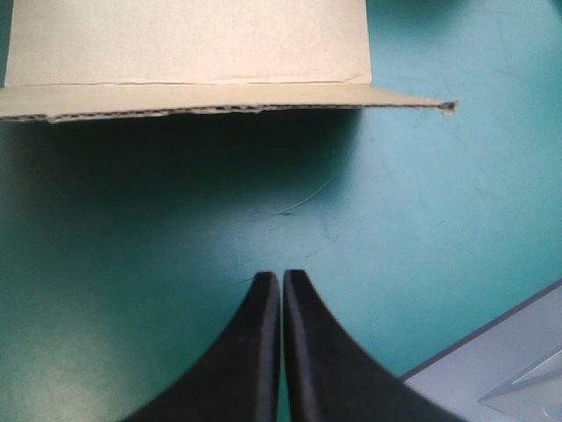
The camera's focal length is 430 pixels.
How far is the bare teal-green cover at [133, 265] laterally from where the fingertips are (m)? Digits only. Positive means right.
-0.064
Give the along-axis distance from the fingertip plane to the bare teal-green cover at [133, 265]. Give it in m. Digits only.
0.067
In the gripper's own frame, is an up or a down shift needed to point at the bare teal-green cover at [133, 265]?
down
